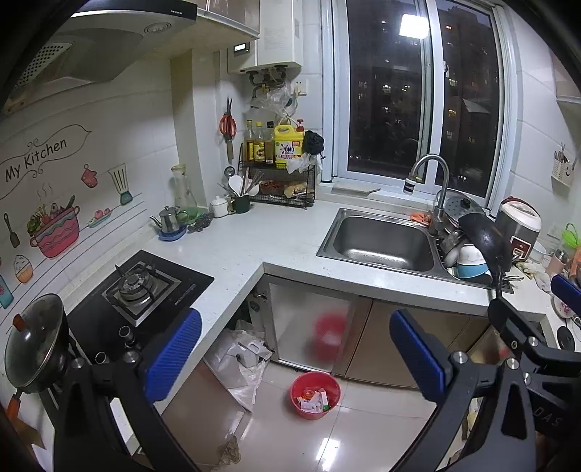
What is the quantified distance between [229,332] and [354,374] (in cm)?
62.6

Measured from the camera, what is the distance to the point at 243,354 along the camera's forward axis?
3.146 ft

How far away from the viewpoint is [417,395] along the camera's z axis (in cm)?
86.1

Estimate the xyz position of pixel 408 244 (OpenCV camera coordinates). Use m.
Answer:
(0.513, 0.003, 0.892)

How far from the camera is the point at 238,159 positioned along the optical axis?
103.3 centimetres

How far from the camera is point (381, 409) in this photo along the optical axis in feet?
2.76

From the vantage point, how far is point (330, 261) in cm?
69.7

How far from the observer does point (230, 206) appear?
1017 millimetres

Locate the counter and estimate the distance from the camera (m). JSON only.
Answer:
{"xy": [247, 247], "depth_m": 0.780}

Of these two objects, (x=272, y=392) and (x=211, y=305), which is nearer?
(x=211, y=305)

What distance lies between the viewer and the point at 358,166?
1068 mm

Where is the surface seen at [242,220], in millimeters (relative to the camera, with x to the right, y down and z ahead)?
(-212, -100, 948)

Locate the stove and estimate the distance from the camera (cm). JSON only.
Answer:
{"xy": [139, 286], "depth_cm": 54.3}

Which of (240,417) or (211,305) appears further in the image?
(240,417)

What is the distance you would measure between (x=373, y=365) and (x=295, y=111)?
119.7 centimetres

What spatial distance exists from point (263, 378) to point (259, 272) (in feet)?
2.40

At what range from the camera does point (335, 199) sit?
1.09 metres

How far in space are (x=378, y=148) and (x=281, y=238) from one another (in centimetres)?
66.7
